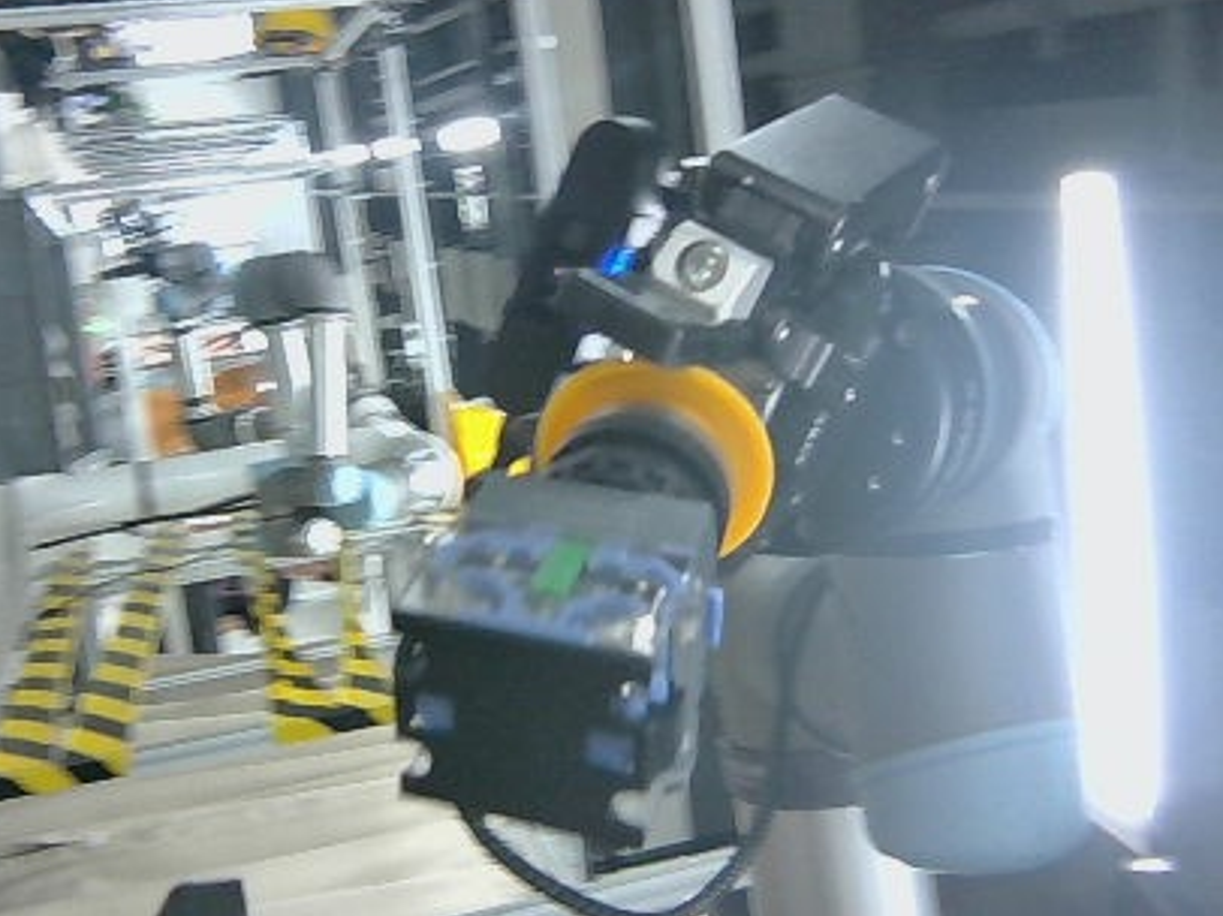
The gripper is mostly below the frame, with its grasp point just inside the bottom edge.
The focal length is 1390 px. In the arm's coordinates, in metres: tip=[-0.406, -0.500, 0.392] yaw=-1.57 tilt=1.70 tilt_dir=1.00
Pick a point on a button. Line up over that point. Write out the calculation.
Button: pixel (564, 628)
Spot straight below the gripper: left of the picture
Error right in the picture ≈ -0.070 m (measured in the arm's xy plane; from this camera angle, the point appears right of the landing spot)
Error up in the picture ≈ 0.031 m
Picture right, in the arm's axes = (cos(yaw), sin(yaw)) = (cos(-1.57), sin(-1.57)) = (0.001, -1.000)
Picture up, in the arm's axes = (-sin(yaw), cos(yaw)) = (1.000, 0.001)
Move = error right × picture right + error up × picture up = -0.070 × (0.001, -1.000) + 0.031 × (1.000, 0.001) = (0.031, 0.070) m
New position = tip + move = (-0.406, -0.500) + (0.031, 0.070) = (-0.375, -0.430) m
Length of the move = √(0.031² + 0.070²) = 0.077 m
Lined up before the move (within 0.02 m)? 0.077 ≥ 0.02, so no
